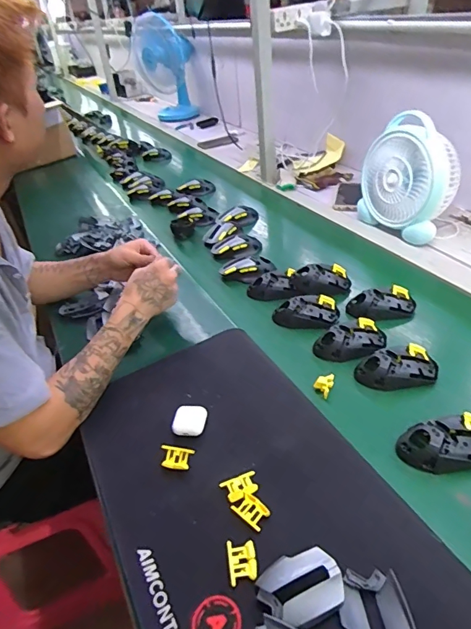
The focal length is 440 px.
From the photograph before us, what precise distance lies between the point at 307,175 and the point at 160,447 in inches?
43.00

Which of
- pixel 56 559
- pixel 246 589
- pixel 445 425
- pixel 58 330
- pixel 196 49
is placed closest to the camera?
pixel 246 589

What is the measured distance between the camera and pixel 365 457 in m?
0.560

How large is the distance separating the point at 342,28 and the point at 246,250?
2.121 ft

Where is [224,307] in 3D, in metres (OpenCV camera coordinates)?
(-0.023, -0.013, 0.875)

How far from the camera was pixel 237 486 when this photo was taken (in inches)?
20.93

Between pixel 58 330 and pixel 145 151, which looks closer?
pixel 58 330

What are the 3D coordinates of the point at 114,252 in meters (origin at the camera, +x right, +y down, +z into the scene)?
(-0.243, -0.123, 0.880)

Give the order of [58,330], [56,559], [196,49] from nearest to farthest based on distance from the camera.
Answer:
[58,330] < [56,559] < [196,49]

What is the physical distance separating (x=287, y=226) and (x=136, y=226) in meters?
0.469

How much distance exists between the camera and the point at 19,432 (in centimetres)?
58.4

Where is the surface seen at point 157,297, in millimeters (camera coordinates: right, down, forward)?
(-132, -29, 747)

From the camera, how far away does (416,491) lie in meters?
0.523

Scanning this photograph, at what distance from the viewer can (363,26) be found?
1.116m

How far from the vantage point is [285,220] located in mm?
1386

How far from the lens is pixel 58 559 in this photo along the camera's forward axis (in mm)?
1230

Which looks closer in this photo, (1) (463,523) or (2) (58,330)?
(1) (463,523)

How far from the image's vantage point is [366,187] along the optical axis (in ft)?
3.475

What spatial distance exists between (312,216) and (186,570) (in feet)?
3.324

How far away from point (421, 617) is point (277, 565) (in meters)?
0.152

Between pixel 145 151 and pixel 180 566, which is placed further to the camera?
pixel 145 151

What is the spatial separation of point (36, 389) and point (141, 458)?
0.554 ft

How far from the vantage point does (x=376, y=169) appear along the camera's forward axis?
3.332 ft
